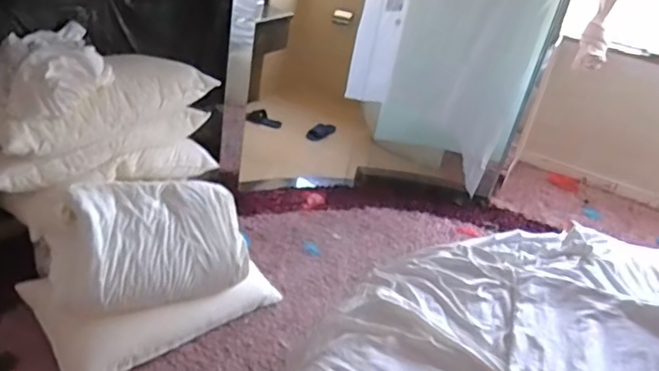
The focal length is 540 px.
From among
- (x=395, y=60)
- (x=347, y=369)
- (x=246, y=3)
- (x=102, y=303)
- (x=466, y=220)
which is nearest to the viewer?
(x=347, y=369)

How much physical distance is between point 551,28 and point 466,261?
4.541 feet

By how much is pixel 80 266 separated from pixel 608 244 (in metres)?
1.670

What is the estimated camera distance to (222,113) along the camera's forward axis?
2409mm

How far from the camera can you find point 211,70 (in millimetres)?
2315

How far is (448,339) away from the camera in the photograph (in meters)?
1.290

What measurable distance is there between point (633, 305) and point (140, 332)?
1.396 meters

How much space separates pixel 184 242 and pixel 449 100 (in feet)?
4.664

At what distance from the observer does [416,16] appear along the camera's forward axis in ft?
7.554

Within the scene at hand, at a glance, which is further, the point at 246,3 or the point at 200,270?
the point at 246,3

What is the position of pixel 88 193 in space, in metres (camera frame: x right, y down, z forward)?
(-0.734, 0.025, 1.637)

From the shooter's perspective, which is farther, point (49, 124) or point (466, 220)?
point (466, 220)

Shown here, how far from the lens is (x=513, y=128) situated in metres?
2.635

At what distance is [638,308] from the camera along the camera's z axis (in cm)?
141.0

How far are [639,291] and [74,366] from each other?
165.6 cm

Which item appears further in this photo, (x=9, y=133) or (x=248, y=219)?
(x=248, y=219)

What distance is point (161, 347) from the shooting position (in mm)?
1682

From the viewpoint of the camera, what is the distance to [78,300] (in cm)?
154.0

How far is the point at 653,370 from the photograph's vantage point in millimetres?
1297

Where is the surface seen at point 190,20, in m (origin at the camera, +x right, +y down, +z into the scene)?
(-0.555, -0.662, 2.153)

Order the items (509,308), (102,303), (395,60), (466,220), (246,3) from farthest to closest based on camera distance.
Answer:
(466,220), (395,60), (246,3), (102,303), (509,308)

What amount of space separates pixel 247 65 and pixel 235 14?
0.229 meters

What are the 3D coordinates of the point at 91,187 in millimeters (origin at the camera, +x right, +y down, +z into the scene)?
(-737, 5, 1669)
